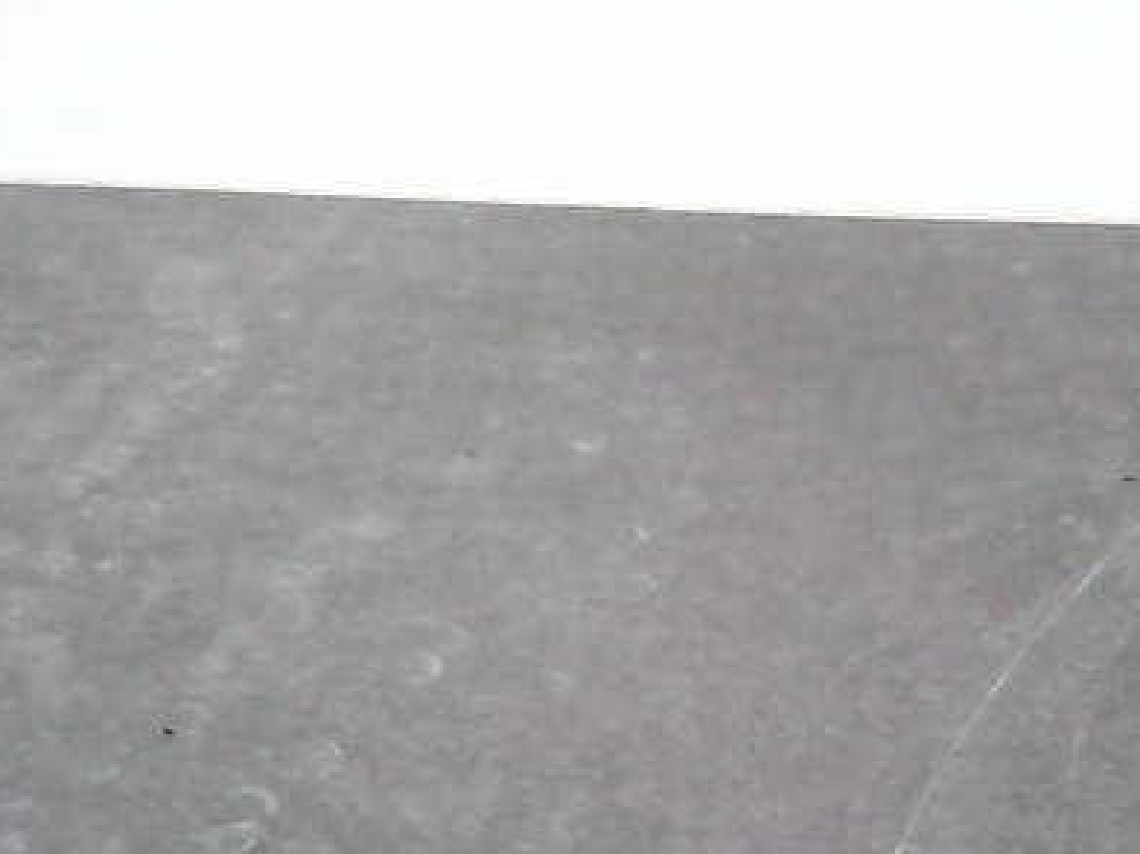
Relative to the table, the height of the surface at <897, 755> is 0 centimetres.
